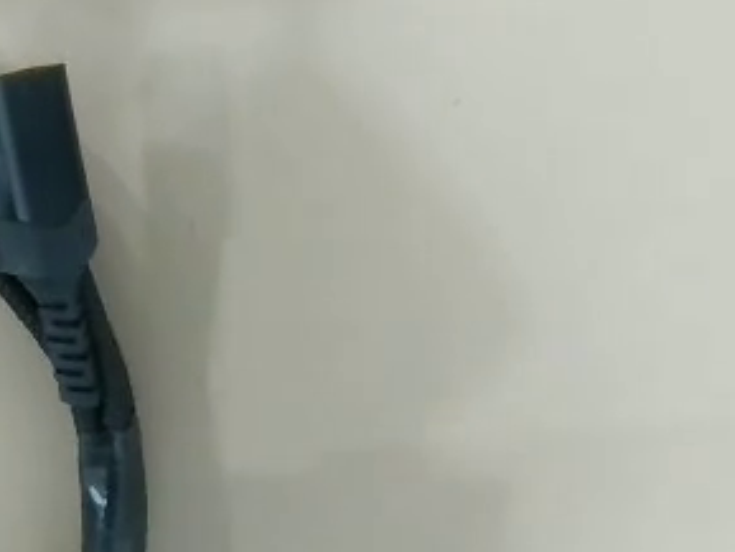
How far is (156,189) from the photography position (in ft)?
0.527

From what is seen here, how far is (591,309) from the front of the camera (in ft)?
0.592

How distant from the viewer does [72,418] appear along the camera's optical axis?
166 millimetres

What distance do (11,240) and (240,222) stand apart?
45mm

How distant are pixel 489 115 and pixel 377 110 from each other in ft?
0.068

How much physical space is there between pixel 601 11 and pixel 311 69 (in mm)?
56

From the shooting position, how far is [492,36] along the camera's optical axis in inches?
6.51

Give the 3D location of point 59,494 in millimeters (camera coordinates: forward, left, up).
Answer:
(169, 59, -42)

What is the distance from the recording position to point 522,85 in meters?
0.168

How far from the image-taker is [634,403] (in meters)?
0.187

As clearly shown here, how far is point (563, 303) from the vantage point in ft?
0.588

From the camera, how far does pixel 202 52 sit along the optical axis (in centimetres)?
15.7

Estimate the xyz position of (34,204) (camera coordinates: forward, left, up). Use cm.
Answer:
(13.2, 4.9, 1.2)

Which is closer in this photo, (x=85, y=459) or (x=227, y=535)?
(x=85, y=459)

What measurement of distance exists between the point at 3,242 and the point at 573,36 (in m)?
0.107

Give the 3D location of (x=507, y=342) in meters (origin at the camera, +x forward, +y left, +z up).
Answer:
(0.179, -0.027, -0.012)

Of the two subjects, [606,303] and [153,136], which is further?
[606,303]

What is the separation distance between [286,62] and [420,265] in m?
0.044

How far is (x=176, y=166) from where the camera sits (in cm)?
16.0

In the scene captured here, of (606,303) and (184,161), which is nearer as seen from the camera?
(184,161)

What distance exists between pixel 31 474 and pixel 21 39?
82 millimetres
